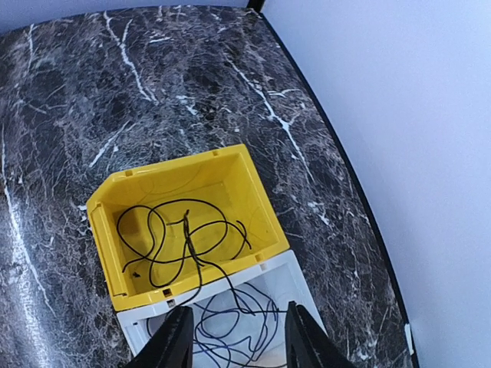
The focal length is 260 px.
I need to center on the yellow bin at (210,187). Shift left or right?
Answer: Left.
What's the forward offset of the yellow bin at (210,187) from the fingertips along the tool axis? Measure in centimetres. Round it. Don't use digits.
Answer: Twenty-three centimetres.
